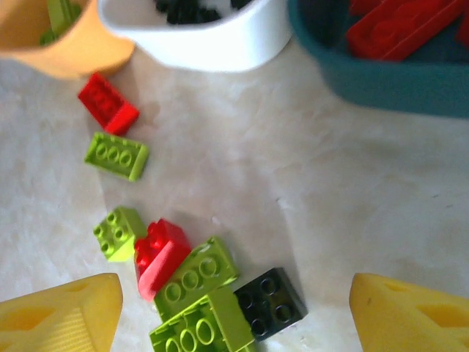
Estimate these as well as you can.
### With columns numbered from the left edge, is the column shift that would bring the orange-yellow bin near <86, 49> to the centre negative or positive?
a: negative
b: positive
b

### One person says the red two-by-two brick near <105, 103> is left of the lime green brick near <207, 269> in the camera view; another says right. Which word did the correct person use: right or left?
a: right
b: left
b

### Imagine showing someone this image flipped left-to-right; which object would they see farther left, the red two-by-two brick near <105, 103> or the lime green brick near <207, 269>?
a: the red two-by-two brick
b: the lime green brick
b

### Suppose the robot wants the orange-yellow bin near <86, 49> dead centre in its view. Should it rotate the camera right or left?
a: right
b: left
b

